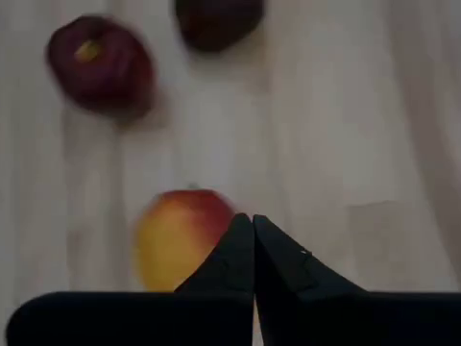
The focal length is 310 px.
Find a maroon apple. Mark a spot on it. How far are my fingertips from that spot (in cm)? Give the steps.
Where the fingertips would meet: at (253, 228), depth ≈ 10.9 cm
Maroon apple: at (99, 61), depth ≈ 20.0 cm
Forward = object depth - fingertip depth = 20.0 - 10.9 = 9.1 cm
Right of the fingertips ≈ -9.0 cm
Down from the fingertips ≈ -9.2 cm
Total distance = sqrt(forward^2 + right^2 + down^2) = sqrt(9.1^2 + (-9.0)^2 + (-9.2)^2) = 15.8 cm
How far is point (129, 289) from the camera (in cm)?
25.1
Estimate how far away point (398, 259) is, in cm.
24.6
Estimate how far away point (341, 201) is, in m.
0.255
